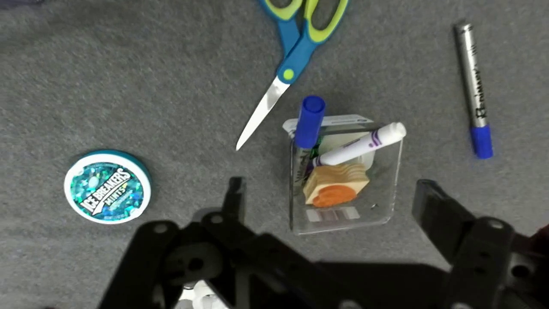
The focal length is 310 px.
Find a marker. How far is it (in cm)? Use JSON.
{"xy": [481, 136], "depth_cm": 37.1}
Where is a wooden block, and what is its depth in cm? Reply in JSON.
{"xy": [336, 181], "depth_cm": 28.6}
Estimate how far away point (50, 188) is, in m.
0.32
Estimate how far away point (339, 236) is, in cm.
41.5
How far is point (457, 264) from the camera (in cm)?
8.7
